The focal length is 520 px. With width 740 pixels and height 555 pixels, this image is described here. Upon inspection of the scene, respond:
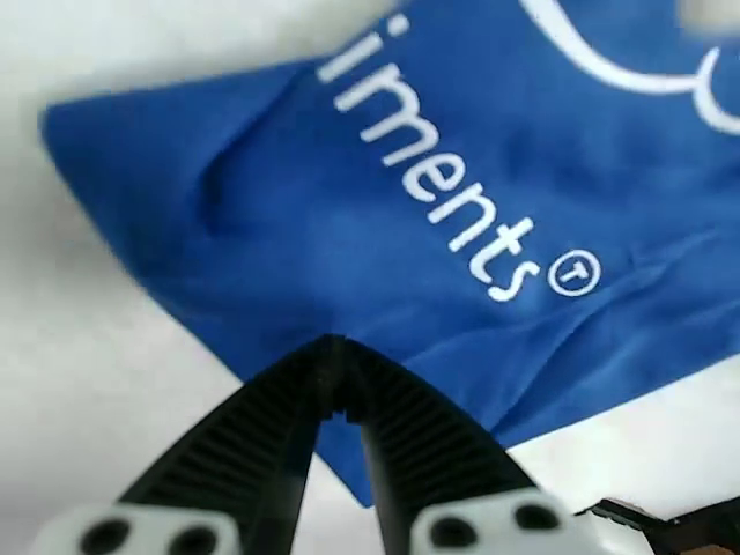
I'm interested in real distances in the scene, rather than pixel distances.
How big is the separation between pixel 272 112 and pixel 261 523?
0.076m

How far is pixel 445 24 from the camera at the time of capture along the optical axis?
104 millimetres

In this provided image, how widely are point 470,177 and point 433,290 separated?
3.3 centimetres

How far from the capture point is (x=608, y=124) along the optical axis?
121 millimetres

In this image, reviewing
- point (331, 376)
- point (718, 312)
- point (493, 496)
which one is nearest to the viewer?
point (493, 496)

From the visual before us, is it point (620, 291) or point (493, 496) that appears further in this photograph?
point (620, 291)

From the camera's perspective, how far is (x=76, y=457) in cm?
17.0

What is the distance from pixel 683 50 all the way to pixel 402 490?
0.108 m

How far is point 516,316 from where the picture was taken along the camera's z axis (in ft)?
0.500

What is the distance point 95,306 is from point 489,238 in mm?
101

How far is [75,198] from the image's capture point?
112 mm

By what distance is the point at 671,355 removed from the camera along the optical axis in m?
0.169

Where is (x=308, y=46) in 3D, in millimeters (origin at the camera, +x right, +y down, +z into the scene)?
(-9, -42, 98)

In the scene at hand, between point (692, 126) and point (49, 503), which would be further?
point (49, 503)

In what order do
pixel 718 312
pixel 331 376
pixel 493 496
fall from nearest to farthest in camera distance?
pixel 493 496 < pixel 331 376 < pixel 718 312

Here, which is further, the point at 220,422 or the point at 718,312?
the point at 718,312

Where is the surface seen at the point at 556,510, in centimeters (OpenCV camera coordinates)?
(2.9, 3.5, 7.6)

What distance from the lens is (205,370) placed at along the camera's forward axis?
0.150 m

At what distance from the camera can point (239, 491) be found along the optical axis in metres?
0.082

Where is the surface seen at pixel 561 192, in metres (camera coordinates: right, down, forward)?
(0.051, -0.019, 0.131)

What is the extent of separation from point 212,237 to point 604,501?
20.7 cm

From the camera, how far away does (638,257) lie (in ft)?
0.469

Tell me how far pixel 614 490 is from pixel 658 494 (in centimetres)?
2.5
